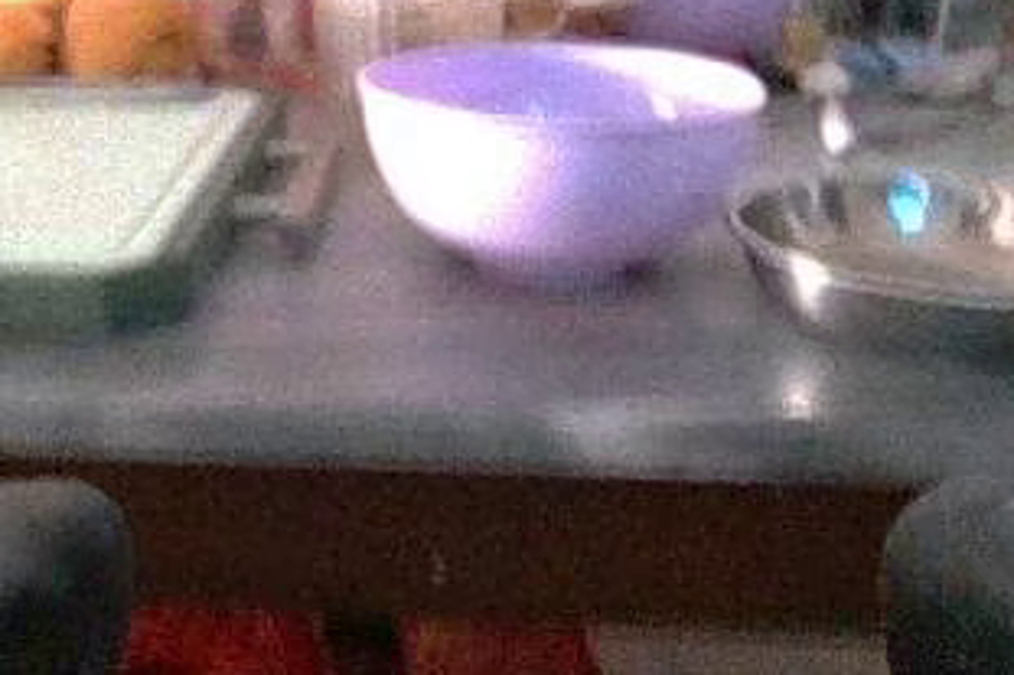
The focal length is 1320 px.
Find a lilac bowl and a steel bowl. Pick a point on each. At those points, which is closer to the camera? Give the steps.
Lilac bowl: at (559, 161), depth ≈ 39.8 cm
Steel bowl: at (891, 252), depth ≈ 46.2 cm
Comparison: 39.8 < 46.2
Answer: lilac bowl
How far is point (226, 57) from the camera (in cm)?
71.9
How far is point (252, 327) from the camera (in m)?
0.420
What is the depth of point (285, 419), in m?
0.367
